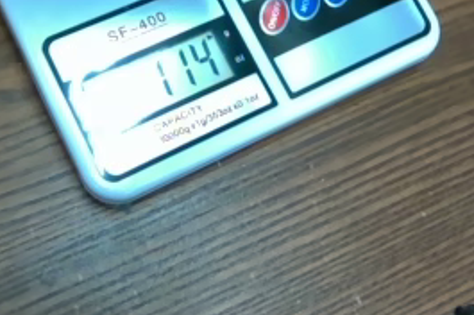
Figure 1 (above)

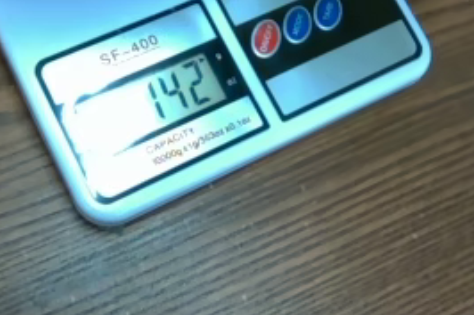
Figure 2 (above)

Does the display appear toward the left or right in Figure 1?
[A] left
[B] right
[A]
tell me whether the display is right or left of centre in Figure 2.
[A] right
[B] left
[B]
